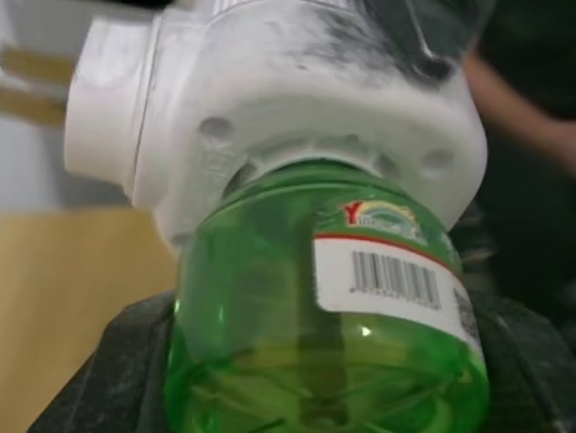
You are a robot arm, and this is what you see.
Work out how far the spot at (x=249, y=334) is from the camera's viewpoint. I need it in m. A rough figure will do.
approximately 0.06 m
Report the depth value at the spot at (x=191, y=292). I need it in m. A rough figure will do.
approximately 0.07 m
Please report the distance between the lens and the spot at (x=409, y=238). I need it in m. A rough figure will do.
approximately 0.07 m
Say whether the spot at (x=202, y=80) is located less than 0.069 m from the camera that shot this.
no
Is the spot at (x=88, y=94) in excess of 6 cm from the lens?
yes
